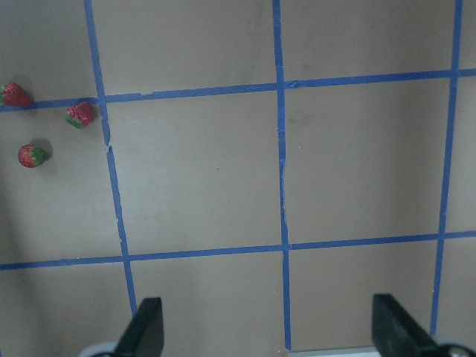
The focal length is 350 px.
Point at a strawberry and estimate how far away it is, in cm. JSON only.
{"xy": [13, 96], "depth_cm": 44.3}
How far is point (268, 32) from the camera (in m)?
0.452
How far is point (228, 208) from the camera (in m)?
0.508
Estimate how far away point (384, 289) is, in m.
0.542
